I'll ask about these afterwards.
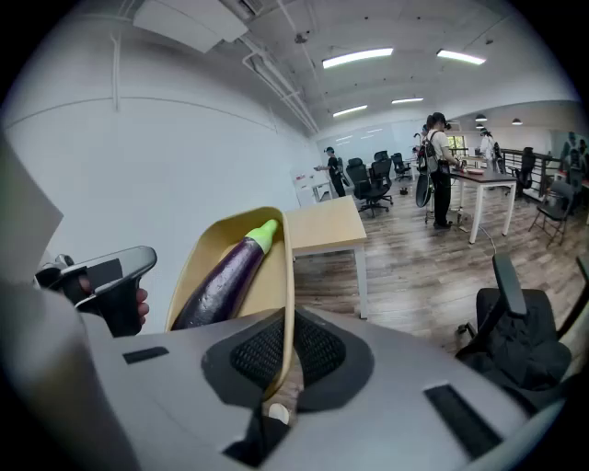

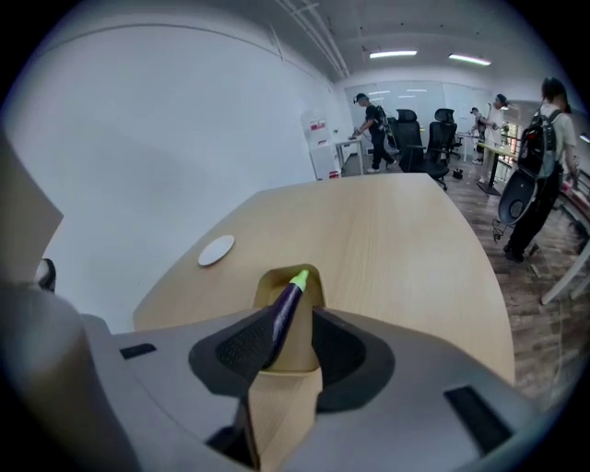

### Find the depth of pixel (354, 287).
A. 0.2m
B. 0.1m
A.

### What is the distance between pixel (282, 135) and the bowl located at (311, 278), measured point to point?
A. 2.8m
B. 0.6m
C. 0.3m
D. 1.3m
D.

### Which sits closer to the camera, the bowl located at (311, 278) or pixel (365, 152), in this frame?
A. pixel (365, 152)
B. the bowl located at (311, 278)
B.

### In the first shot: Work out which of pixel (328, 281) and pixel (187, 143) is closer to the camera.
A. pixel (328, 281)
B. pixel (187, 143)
B.

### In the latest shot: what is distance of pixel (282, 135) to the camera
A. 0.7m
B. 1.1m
B.

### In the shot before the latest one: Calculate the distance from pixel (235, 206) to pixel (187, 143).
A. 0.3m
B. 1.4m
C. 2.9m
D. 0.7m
D.

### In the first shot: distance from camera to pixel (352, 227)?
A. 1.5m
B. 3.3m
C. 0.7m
C.

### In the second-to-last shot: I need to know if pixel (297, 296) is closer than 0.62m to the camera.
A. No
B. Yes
A.

